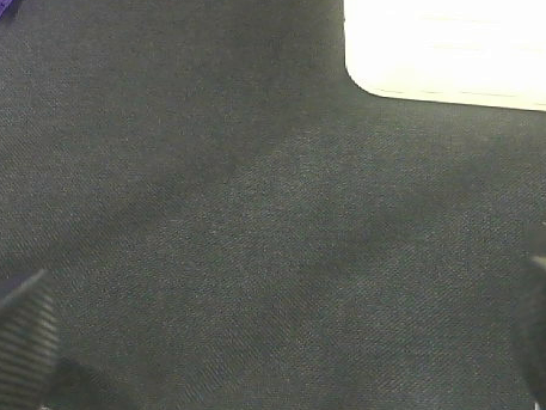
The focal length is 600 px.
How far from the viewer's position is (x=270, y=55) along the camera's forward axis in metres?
0.408

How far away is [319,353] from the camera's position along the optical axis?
309 millimetres

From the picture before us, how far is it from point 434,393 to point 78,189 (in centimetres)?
22.6

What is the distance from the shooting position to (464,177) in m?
0.355

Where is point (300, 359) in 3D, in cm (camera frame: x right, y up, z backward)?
(1.4, -7.6, -30.7)

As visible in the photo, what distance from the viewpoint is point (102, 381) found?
30.5 cm

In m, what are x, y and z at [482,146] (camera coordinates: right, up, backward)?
(0.129, 0.036, -0.365)

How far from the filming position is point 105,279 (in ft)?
1.086

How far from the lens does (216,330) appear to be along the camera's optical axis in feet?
1.035

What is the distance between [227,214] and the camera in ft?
1.143

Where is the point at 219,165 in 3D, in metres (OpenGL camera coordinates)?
(-0.033, 0.024, -0.365)

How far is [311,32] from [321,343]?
0.719 ft

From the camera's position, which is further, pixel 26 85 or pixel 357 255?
pixel 26 85

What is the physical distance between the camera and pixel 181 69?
40.3cm

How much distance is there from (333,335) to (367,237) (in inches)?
2.32

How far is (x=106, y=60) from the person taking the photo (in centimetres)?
41.0

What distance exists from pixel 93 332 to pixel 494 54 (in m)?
0.263

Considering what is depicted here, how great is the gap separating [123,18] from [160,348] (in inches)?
9.62

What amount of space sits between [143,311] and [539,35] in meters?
0.255
